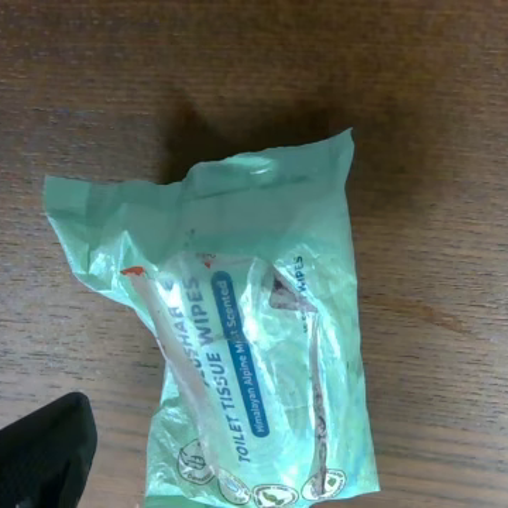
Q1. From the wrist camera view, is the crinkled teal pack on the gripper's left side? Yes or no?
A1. Yes

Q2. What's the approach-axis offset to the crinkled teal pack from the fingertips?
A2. 16 millimetres

